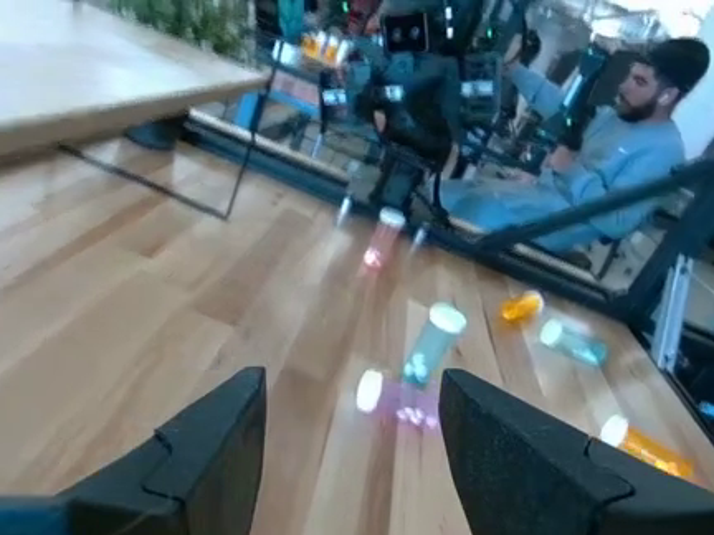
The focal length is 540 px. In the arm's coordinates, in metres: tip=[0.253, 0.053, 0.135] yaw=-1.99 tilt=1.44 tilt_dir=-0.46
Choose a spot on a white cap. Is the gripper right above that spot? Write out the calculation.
White cap: at (448, 321)
Where the gripper would land: below the image
Offset right in the image ≈ 0.123 m
Offset up in the image ≈ 0.251 m
Image right, in the arm's axes = (cos(yaw), sin(yaw)) = (cos(-1.99), sin(-1.99)) = (-0.407, -0.913)
Image up, in the arm's axes = (-sin(yaw), cos(yaw)) = (0.913, -0.407)
Move = offset right × image right + offset up × image up = 0.123 × (-0.407, -0.913) + 0.251 × (0.913, -0.407) = (0.179, -0.214) m
New position = tip + move = (0.253, 0.053) + (0.179, -0.214) = (0.432, -0.161) m
Distance to move = √(0.179² + (-0.214)²) = 0.279 m
Lined up (within 0.02 m)? 0.279 ≥ 0.02, so no
